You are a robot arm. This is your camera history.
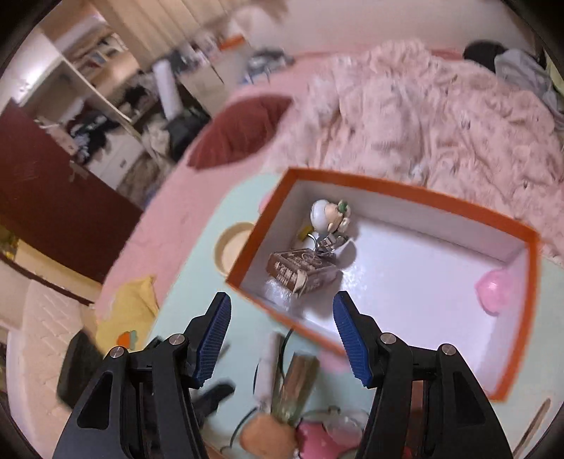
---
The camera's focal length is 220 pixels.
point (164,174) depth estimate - 1.7 m
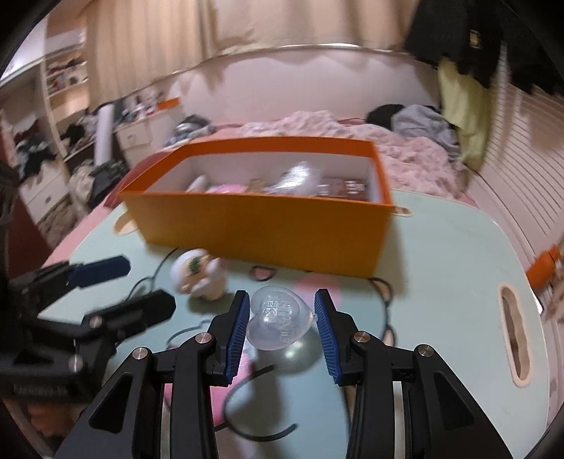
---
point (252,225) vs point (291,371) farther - point (252,225)
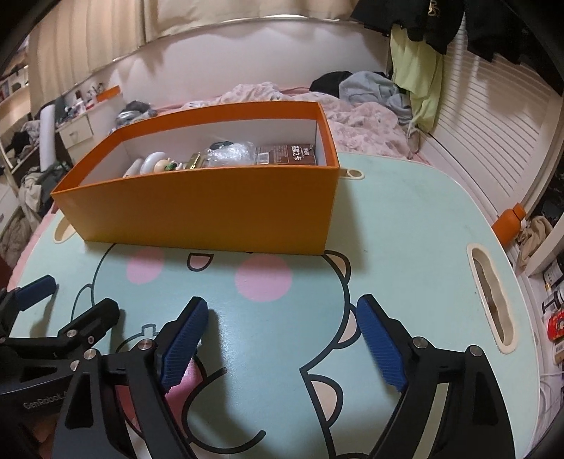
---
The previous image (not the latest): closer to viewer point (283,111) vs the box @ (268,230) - the box @ (268,230)
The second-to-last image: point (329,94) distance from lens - 1.1 m
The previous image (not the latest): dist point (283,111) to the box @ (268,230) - 1.4 m
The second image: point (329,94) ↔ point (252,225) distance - 1.4 m
